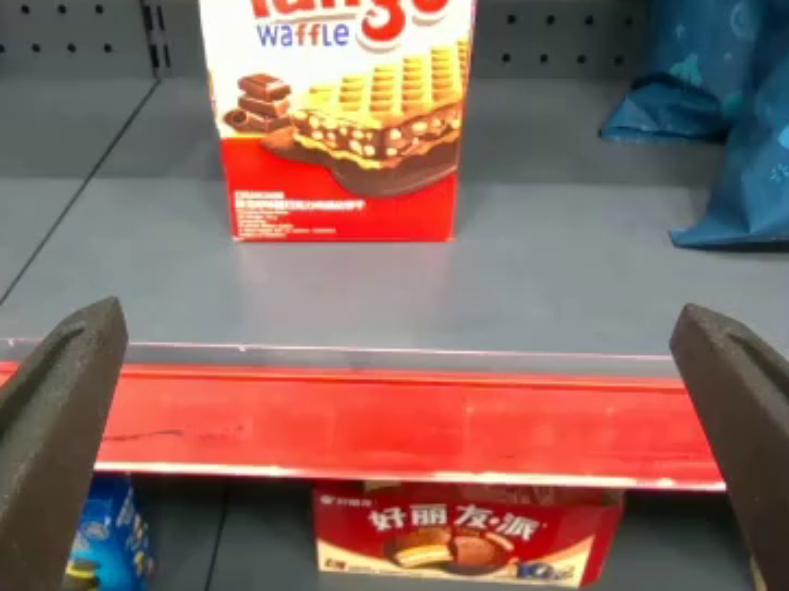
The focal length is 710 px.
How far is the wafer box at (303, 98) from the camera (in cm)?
26.9
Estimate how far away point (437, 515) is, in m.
0.60
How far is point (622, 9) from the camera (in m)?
0.44
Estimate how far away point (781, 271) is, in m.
0.29
